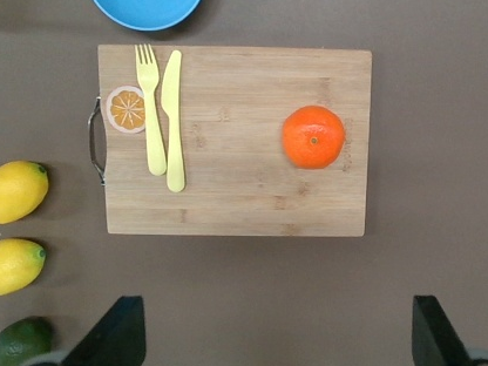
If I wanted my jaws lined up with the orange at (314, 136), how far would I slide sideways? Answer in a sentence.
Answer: Laterally, the orange at (314, 136) lies away from the gripper tips by 16 mm to the right.
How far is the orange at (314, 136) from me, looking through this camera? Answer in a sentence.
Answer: The z-distance from the camera to the orange at (314, 136) is 504 mm.
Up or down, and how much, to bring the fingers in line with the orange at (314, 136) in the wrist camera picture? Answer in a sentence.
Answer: Relative to where the jaws point in the wrist view, the orange at (314, 136) is 29 mm up.
